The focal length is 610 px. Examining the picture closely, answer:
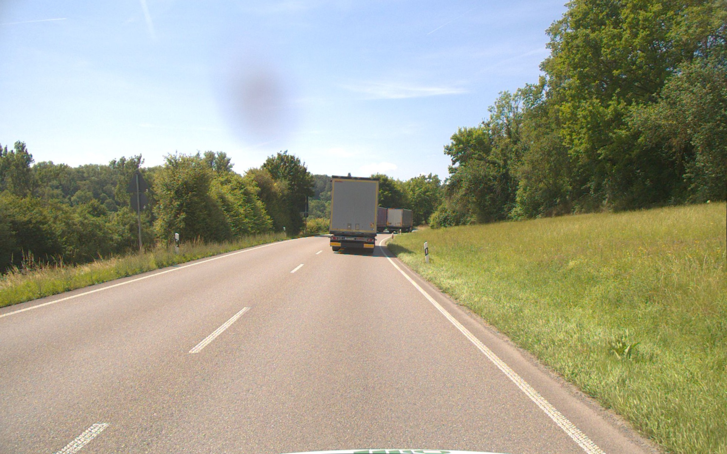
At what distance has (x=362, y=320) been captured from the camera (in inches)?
389

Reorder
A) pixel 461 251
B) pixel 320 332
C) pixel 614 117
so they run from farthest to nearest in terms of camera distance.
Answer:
pixel 614 117, pixel 461 251, pixel 320 332

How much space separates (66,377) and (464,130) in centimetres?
7574

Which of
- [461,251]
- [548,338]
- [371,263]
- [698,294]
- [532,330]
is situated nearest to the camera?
[548,338]

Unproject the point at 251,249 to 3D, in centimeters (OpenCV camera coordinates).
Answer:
(-624, 133, 3230)

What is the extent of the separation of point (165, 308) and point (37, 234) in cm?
5116

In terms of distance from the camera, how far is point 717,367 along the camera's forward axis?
656cm

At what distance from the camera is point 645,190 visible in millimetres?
43524

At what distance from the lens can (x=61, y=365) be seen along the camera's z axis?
6.52 meters

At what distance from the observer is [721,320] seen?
333 inches

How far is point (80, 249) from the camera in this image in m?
64.9

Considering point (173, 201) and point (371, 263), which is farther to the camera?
point (173, 201)

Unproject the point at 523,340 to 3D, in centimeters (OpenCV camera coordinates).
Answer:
(204, 147, 806)

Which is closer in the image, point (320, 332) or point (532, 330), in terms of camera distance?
point (532, 330)

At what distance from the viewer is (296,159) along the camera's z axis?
223ft

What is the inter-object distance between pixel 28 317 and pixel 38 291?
261cm

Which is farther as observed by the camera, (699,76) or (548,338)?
(699,76)

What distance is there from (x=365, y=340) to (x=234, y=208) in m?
35.1

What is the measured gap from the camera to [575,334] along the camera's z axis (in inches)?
306

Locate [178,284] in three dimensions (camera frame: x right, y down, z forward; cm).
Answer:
(-462, 142, 1481)

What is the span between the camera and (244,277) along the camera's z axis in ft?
55.5

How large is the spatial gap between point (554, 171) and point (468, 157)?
24.1 metres

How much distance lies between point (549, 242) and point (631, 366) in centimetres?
1822
